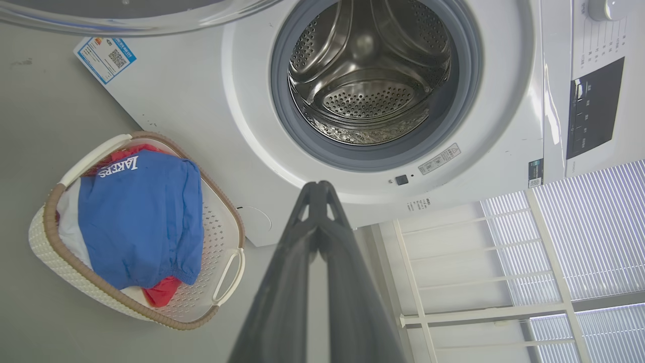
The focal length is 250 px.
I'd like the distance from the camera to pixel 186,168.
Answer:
The z-distance from the camera to pixel 186,168 is 44.0 centimeters.
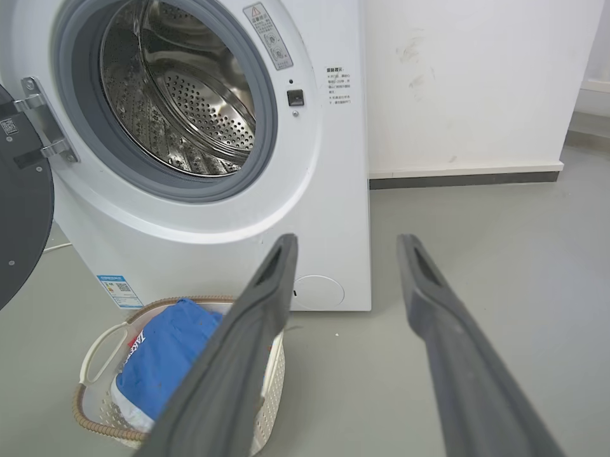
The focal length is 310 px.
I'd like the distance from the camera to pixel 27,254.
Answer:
The z-distance from the camera to pixel 27,254 is 54.1 centimeters.
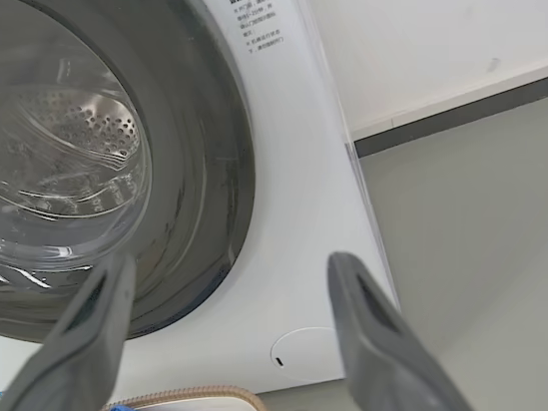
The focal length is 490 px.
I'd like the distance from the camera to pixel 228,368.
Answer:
The z-distance from the camera to pixel 228,368 is 64.6 centimeters.
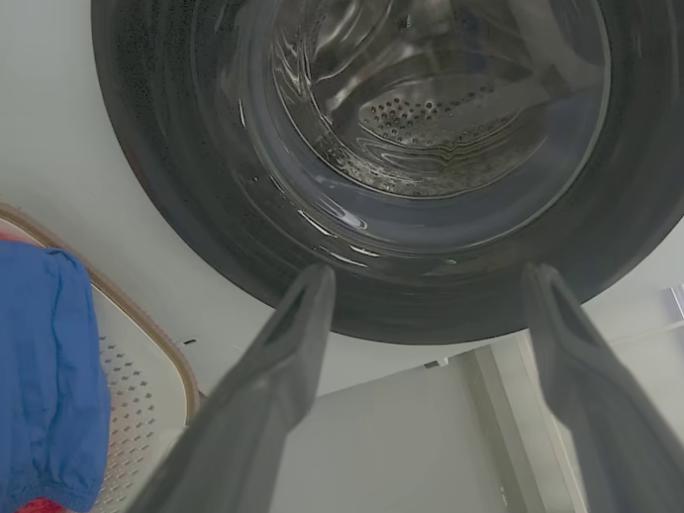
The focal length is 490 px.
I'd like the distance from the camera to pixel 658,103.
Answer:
The z-distance from the camera to pixel 658,103 is 34.5 centimeters.
